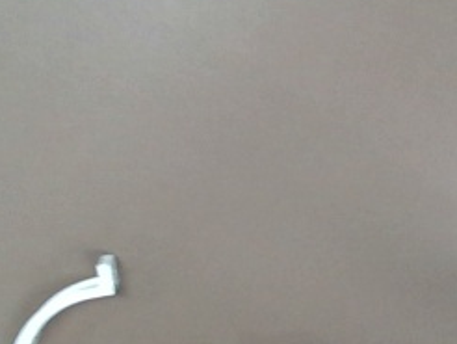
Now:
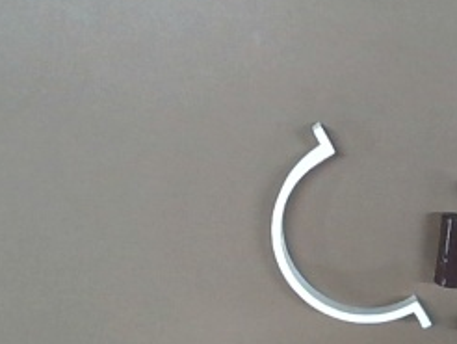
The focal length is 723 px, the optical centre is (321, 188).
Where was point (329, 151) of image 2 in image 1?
[111, 287]
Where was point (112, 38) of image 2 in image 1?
out of view
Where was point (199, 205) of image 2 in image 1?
out of view
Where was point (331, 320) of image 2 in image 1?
out of view
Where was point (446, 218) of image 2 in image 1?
out of view
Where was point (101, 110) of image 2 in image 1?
out of view
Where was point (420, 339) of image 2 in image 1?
out of view
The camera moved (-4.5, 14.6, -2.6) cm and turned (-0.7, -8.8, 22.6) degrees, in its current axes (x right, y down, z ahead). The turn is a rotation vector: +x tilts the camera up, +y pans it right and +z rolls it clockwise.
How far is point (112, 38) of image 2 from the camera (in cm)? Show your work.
In image 1: out of view, so can't triangulate
Depth: about 62.0 cm
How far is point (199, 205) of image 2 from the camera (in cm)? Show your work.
In image 1: out of view, so can't triangulate
Depth: about 64.0 cm
